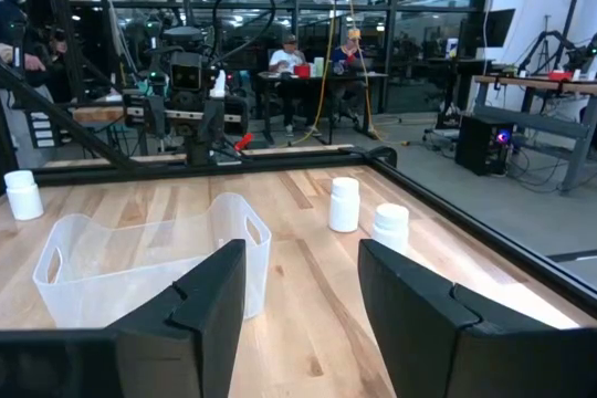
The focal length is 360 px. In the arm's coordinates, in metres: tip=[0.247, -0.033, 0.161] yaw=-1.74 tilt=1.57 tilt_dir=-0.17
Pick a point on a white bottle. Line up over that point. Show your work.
White bottle: at (345, 186)
Where the gripper would land: below the image
Gap right in the image ≈ 0.079 m
Gap up in the image ≈ 0.374 m
Image right, in the arm's axes = (cos(yaw), sin(yaw)) = (cos(-1.74), sin(-1.74)) = (-0.168, -0.986)
Image up, in the arm's axes = (-sin(yaw), cos(yaw)) = (0.986, -0.168)
Move = gap right × image right + gap up × image up = 0.079 × (-0.168, -0.986) + 0.374 × (0.986, -0.168) = (0.355, -0.141) m
Target = tip + move = (0.247, -0.033) + (0.355, -0.141) = (0.602, -0.174) m
Length of the move = √(0.355² + (-0.141)²) = 0.382 m
Already lined up (within 0.02 m)? 0.382 ≥ 0.02, so no
